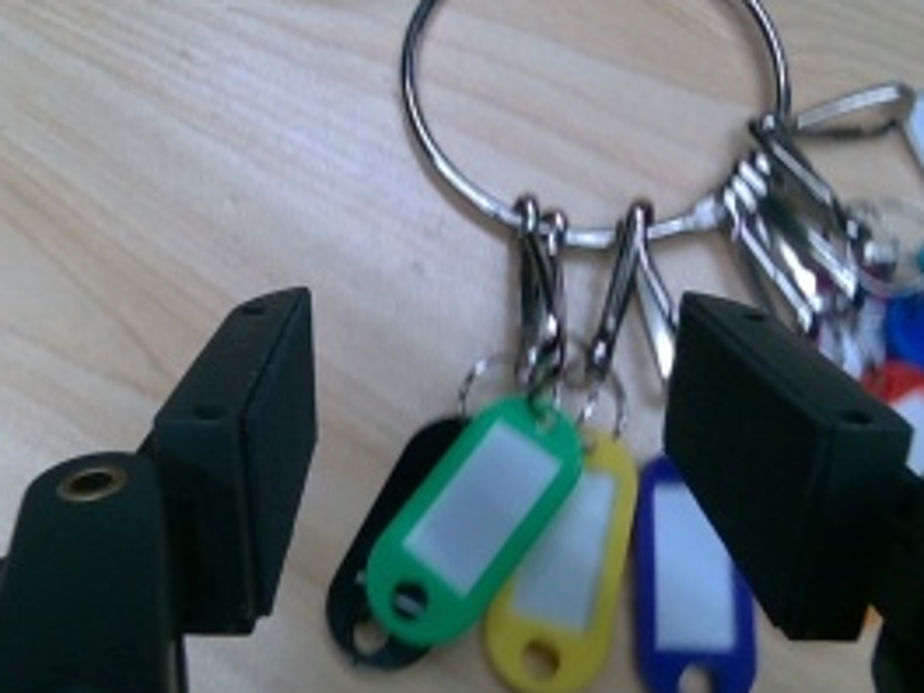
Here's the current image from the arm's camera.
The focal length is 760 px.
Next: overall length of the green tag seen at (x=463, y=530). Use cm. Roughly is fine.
5 cm

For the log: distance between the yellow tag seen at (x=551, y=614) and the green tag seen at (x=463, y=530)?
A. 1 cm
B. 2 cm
B

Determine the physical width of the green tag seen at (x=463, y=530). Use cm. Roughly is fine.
2 cm

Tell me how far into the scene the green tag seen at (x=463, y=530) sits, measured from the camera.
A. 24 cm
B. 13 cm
B

